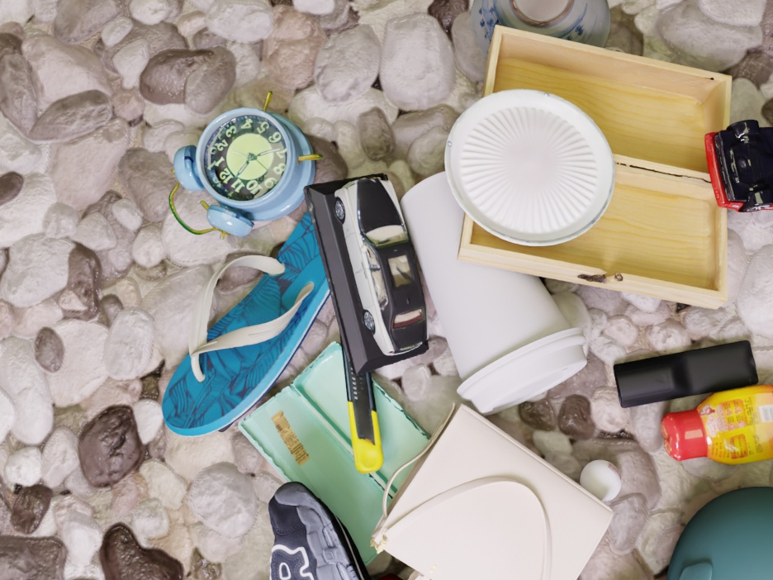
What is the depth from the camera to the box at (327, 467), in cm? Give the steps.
Opposite edges: (242, 420), (376, 557)
Actual size parallel to the image plane ≈ 19.0 cm
Size in the image = √((376 − 242)² + (557 − 420)²) = 192 px
Focal length ≈ 760 px
Depth = focal length × actual size ÷ size in the image = 760 × 19.0 ÷ 192 = 75.2 cm
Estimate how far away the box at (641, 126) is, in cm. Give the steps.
Opposite edges: (464, 220), (727, 270)
Actual size parallel to the image plane ≈ 25.7 cm
Size in the image = √((727 − 464)² + (270 − 220)²) = 268 px
Depth = focal length × actual size ÷ size in the image = 760 × 25.7 ÷ 268 = 72.9 cm
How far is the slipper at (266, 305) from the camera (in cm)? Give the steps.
Opposite edges: (320, 255), (168, 429)
Actual size parallel to the image plane ≈ 23.0 cm
Size in the image = √((320 − 168)² + (429 − 255)²) = 231 px
Depth = focal length × actual size ÷ size in the image = 760 × 23.0 ÷ 231 = 75.7 cm
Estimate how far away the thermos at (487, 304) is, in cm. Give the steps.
Opposite edges: (404, 193), (557, 386)
Actual size parallel to the image plane ≈ 23.8 cm
Size in the image = √((557 − 404)² + (386 − 193)²) = 246 px
Depth = focal length × actual size ÷ size in the image = 760 × 23.8 ÷ 246 = 73.5 cm
